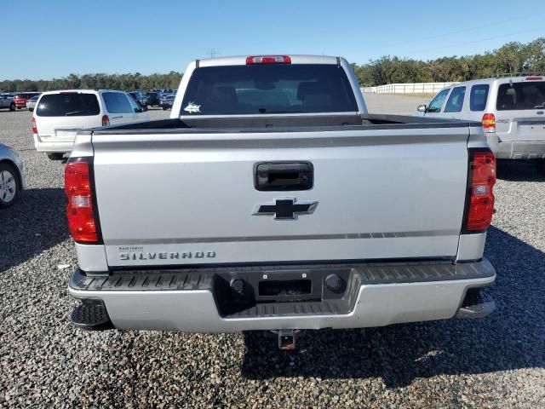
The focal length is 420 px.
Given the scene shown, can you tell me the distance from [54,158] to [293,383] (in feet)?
37.8

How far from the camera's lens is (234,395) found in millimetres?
2738

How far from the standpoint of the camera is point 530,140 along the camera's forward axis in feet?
26.9

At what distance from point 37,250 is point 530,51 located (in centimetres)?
8048

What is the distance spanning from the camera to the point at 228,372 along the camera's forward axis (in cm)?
297

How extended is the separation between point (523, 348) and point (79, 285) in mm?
3149

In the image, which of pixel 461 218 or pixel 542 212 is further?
pixel 542 212

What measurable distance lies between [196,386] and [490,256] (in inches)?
146

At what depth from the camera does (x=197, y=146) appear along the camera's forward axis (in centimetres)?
221

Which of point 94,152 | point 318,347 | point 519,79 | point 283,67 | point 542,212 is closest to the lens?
point 94,152

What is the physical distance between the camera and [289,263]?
93.5 inches

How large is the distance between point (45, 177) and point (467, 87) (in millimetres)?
9763

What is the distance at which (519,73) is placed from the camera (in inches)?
386

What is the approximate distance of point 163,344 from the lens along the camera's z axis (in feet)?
10.8

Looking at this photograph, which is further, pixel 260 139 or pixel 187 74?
pixel 187 74

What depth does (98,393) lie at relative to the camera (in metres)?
2.74

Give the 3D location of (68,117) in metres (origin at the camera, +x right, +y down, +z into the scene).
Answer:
(-5.20, -2.22, 10.73)

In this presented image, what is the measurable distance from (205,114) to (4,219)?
450 cm

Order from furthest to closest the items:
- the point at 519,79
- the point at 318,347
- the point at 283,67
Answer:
1. the point at 519,79
2. the point at 283,67
3. the point at 318,347

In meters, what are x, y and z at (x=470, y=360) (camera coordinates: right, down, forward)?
(1.44, 1.13, 3.07)

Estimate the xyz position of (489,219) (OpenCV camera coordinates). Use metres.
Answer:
(1.22, 0.08, 2.37)

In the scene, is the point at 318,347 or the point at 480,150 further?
the point at 318,347

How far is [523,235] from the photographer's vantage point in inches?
219
